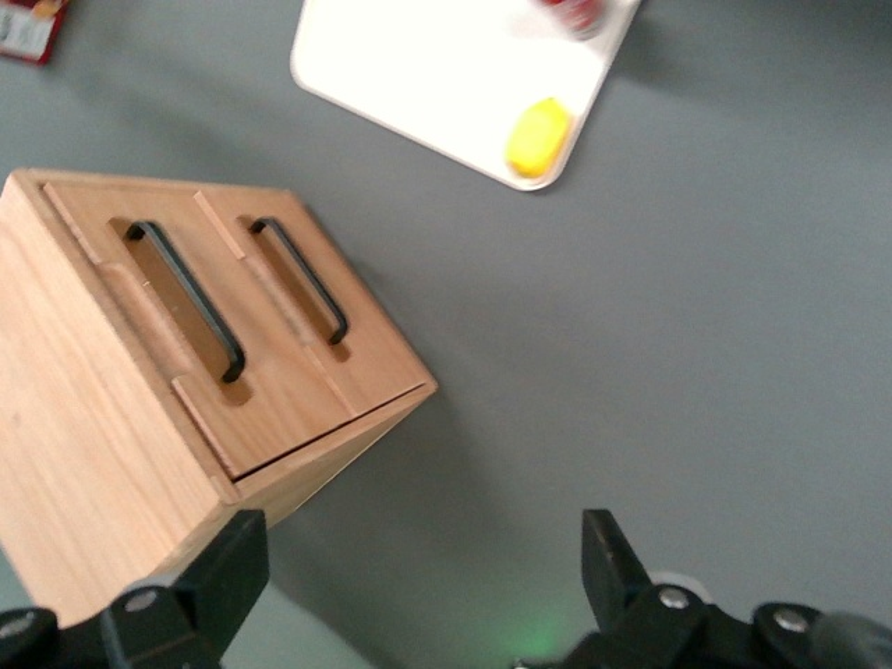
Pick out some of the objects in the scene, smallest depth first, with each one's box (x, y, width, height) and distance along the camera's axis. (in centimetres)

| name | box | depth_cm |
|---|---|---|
| wooden drawer cabinet | [0, 170, 436, 454] | 43.1 |
| yellow block | [506, 98, 65, 80] | 53.4 |
| white tray | [291, 0, 349, 191] | 60.4 |

